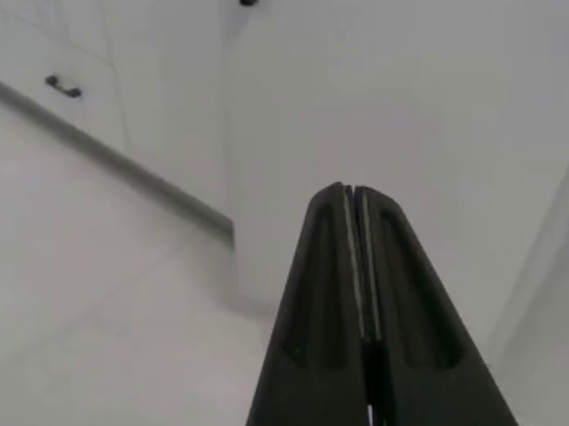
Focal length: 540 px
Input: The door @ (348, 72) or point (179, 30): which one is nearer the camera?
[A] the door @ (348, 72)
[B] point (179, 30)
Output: [A] the door @ (348, 72)
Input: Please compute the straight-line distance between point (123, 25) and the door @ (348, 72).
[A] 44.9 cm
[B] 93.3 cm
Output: [A] 44.9 cm
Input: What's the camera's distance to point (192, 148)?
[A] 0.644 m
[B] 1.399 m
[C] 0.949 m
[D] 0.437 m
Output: [C] 0.949 m
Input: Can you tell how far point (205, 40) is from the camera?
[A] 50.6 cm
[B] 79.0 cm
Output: [B] 79.0 cm
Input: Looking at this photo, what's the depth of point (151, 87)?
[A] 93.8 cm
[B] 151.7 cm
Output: [A] 93.8 cm
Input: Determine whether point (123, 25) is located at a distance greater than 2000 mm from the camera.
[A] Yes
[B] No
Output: [B] No
